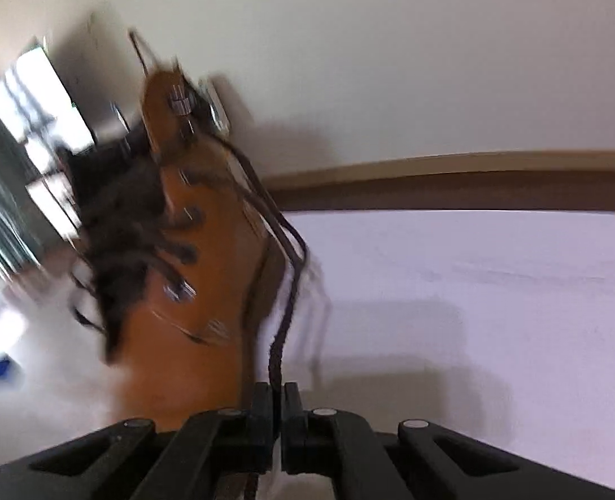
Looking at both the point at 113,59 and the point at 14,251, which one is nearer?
the point at 113,59

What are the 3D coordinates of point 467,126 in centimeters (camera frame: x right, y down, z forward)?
(61.8, -48.4, 149.3)

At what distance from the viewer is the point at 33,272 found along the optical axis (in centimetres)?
304.3

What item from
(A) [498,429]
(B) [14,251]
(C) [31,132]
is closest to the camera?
(A) [498,429]

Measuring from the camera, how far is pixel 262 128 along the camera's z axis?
6.391ft

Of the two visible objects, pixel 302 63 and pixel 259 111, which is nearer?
pixel 302 63

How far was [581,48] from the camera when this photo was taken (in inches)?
41.61

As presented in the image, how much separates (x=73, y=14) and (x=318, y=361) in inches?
98.27

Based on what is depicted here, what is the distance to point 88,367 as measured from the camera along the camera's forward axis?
1.261ft

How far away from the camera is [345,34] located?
145.2 centimetres

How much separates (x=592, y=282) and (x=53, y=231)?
3.80 meters

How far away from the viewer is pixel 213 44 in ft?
5.62

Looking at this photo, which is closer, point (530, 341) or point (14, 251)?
point (530, 341)

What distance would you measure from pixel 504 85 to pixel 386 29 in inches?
18.17

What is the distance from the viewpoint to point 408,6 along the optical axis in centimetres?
127.0

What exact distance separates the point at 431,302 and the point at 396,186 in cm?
152.7

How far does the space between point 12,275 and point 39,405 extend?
3771mm

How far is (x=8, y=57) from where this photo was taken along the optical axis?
2267 mm

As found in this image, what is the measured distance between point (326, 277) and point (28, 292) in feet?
10.57

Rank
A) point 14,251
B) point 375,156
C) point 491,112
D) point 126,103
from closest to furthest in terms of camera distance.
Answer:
point 491,112
point 375,156
point 126,103
point 14,251

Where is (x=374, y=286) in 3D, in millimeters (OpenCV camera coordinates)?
(49, 26, 304)

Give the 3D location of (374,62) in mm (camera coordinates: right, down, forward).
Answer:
(264, -723, 1489)

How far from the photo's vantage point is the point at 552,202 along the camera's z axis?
4.145 ft
